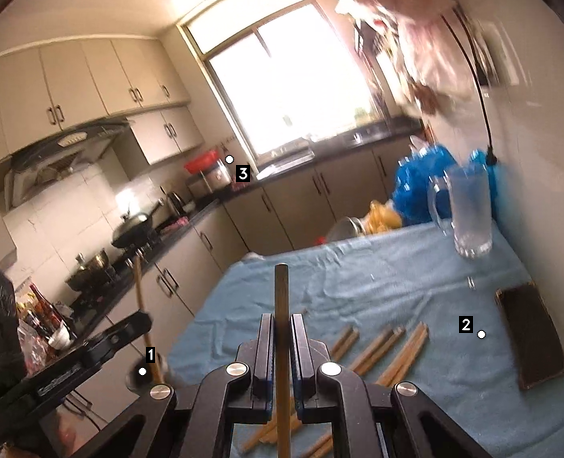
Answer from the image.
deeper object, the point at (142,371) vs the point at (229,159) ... The point at (229,159)
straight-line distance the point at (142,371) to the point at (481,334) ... 20 inches
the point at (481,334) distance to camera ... 9 inches
